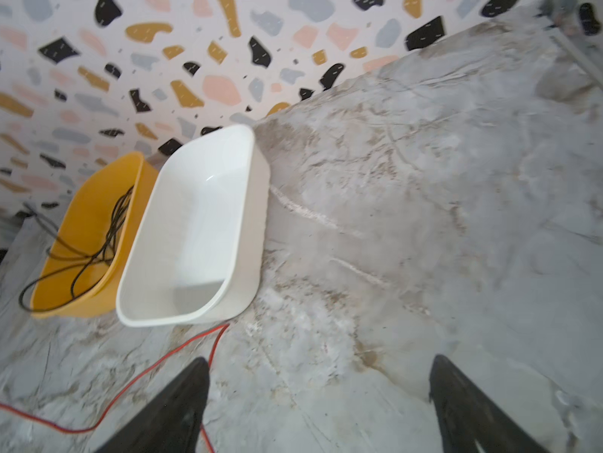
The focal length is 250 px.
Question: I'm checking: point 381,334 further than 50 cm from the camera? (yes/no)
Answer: no

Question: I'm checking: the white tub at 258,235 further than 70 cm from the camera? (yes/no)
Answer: no

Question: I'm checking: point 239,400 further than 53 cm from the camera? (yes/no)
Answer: no

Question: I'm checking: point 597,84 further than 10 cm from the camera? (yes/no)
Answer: yes

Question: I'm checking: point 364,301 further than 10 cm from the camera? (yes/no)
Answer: yes

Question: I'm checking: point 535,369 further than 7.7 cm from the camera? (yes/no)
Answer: yes

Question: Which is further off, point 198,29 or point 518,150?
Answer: point 198,29

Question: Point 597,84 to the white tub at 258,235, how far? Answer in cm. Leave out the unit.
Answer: 38.4

